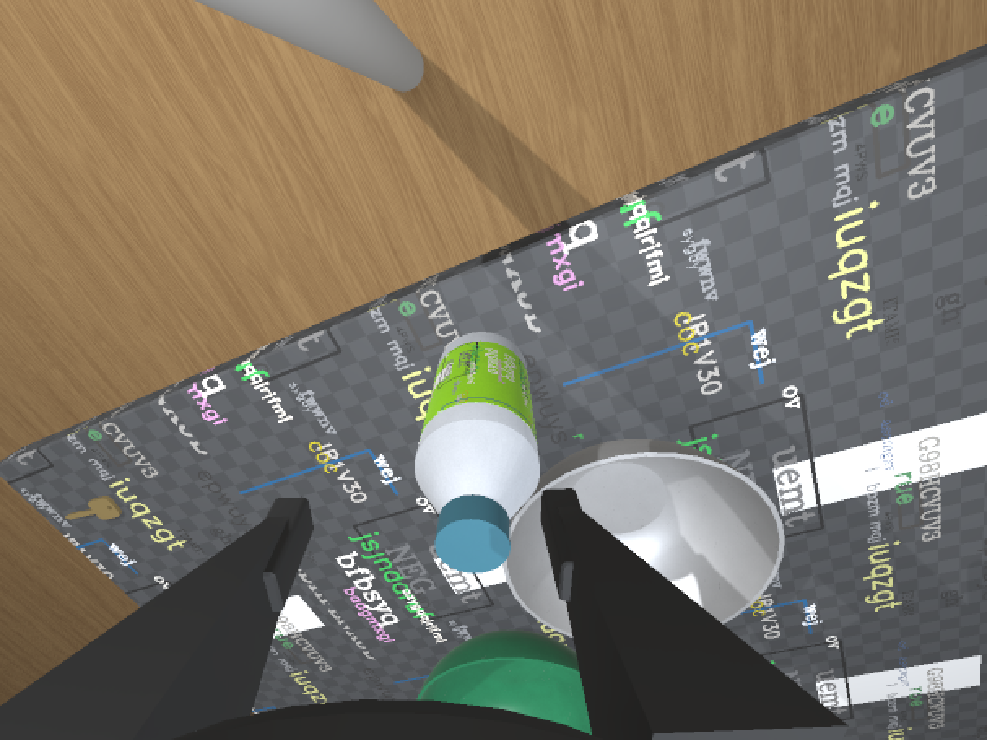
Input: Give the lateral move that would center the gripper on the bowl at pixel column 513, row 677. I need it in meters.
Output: Something like 0.061 meters to the right.
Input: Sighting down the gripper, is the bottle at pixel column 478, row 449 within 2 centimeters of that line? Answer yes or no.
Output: no
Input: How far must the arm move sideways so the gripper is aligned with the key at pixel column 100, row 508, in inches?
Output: About 11.7 inches to the left.
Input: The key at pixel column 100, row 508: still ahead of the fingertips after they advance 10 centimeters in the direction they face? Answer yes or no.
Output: yes
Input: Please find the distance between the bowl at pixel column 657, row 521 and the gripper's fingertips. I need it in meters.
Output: roughly 0.299 meters
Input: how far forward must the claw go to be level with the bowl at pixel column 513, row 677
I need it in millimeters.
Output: About 196 millimeters, forward only.
